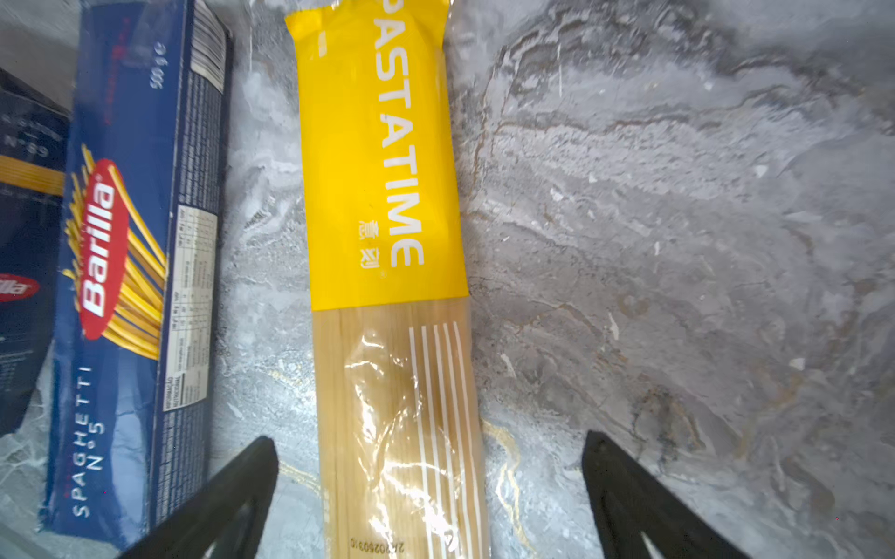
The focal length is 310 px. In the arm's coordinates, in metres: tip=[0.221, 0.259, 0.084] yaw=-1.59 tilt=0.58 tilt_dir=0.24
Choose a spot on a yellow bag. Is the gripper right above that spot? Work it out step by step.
Yellow bag: pixel (402, 474)
Where the gripper would land: (439, 404)
Gap right in the image ≈ -0.016 m
Gap up in the image ≈ -0.027 m
Image right, in the arm's axes = (cos(yaw), sin(yaw)) = (cos(-1.59), sin(-1.59)) = (-0.019, -1.000)
Image up, in the arm's axes = (-sin(yaw), cos(yaw)) = (1.000, -0.019)
Move = gap right · image right + gap up · image up = -0.016 · (-0.019, -1.000) + (-0.027) · (1.000, -0.019) = (-0.027, 0.017) m
New position = tip + move = (0.221, 0.259) + (-0.027, 0.017) = (0.194, 0.276) m
Distance to move = √((-0.027)² + 0.017²) = 0.032 m
Lined up (within 0.02 m)? 0.032 ≥ 0.02, so no
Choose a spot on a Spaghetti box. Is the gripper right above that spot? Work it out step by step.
Spaghetti box: pixel (144, 166)
Where the gripper would land: (439, 404)
Gap right in the image ≈ -0.145 m
Gap up in the image ≈ 0.107 m
Image right, in the arm's axes = (cos(yaw), sin(yaw)) = (cos(-1.59), sin(-1.59)) = (-0.019, -1.000)
Image up, in the arm's axes = (-sin(yaw), cos(yaw)) = (1.000, -0.019)
Move = gap right · image right + gap up · image up = -0.145 · (-0.019, -1.000) + 0.107 · (1.000, -0.019) = (0.110, 0.143) m
New position = tip + move = (0.221, 0.259) + (0.110, 0.143) = (0.331, 0.402) m
Distance to move = √(0.110² + 0.143²) = 0.180 m
Lined up (within 0.02 m)? 0.180 ≥ 0.02, so no
